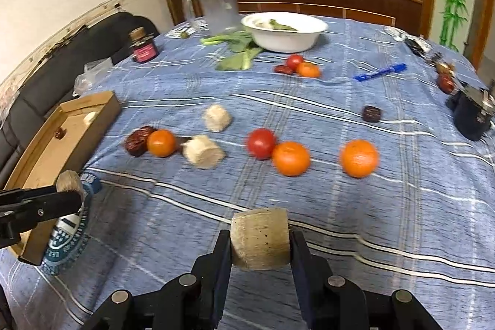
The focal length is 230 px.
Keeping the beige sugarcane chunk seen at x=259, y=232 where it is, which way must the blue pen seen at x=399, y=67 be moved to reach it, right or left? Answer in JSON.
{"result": "left"}

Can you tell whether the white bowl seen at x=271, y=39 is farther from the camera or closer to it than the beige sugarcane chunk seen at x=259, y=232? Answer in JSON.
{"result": "farther"}

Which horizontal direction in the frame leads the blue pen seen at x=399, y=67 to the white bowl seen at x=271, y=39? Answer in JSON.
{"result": "left"}

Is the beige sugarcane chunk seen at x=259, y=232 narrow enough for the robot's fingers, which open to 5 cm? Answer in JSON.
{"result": true}

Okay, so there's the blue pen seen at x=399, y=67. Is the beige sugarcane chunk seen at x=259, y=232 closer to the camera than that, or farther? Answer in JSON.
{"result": "closer"}

